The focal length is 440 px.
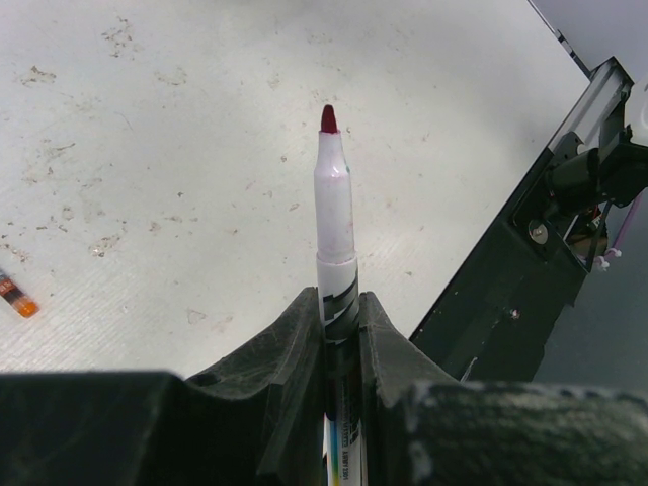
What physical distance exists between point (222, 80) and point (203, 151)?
2.82 inches

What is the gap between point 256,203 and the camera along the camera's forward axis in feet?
1.216

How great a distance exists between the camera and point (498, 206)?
481 millimetres

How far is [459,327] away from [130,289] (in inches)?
11.34

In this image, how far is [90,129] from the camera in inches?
13.23

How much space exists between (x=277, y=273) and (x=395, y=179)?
6.20 inches

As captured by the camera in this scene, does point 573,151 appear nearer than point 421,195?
No

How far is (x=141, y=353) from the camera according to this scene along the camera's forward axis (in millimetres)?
309

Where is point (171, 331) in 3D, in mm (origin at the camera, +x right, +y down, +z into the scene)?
(-108, 63, 320)

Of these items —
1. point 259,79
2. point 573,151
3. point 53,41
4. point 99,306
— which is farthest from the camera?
point 573,151

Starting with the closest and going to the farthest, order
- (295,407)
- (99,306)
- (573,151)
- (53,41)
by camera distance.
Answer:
1. (295,407)
2. (99,306)
3. (53,41)
4. (573,151)

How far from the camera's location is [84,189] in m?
0.323

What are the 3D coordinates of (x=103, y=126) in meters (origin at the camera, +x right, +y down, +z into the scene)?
(-0.164, -0.088, 0.340)

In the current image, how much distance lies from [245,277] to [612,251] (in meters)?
0.465

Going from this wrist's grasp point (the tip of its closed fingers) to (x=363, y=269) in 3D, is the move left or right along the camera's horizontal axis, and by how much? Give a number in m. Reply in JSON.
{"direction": "right", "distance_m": 0.030}

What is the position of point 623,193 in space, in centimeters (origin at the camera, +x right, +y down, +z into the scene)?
(30.7, -5.1, 42.5)

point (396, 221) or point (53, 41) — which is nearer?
point (53, 41)

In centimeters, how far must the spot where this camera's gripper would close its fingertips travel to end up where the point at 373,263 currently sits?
25.3

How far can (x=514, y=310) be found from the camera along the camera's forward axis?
0.445m

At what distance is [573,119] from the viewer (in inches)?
22.92

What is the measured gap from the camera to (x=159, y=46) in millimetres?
374

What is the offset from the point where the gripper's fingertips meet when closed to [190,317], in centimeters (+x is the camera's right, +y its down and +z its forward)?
(-10.3, 3.6, 17.9)

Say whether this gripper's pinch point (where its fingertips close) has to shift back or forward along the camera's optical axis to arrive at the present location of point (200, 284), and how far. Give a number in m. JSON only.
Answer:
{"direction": "forward", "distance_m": 0.187}

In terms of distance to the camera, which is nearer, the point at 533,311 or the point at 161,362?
the point at 161,362

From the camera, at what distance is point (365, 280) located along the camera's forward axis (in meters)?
0.391

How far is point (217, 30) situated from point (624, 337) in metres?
0.569

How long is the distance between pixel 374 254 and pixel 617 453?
1.225 ft
